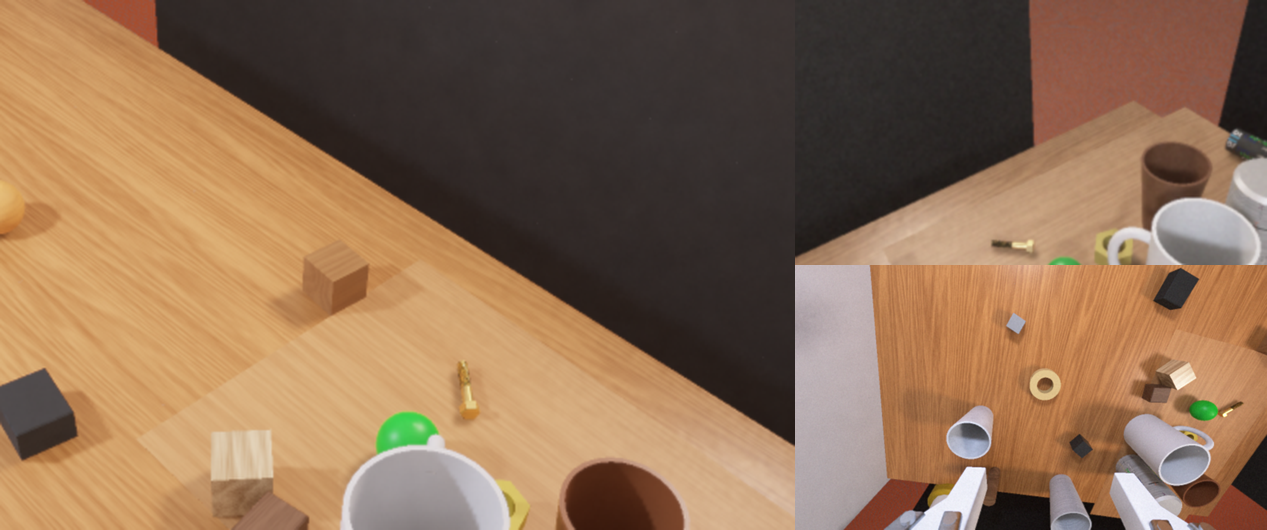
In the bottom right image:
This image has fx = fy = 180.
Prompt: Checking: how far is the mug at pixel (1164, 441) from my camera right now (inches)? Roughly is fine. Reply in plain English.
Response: The range from the camera to the mug at pixel (1164, 441) is 12 inches.

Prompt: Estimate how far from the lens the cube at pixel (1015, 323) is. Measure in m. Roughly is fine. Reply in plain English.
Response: Along the camera's viewing axis, the cube at pixel (1015, 323) is 0.30 meters out.

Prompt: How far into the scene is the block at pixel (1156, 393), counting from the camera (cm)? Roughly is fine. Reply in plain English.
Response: The block at pixel (1156, 393) sits 35 centimeters from the camera.

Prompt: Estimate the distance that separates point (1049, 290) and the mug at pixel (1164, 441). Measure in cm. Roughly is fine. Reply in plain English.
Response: The estimated distance from the mug at pixel (1164, 441) to point (1049, 290) is 33 centimeters.

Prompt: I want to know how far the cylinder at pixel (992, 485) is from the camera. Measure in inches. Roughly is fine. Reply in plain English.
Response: The camera sees the cylinder at pixel (992, 485) at a depth of 15 inches.

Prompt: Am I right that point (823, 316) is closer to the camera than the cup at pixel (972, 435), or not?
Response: Yep.

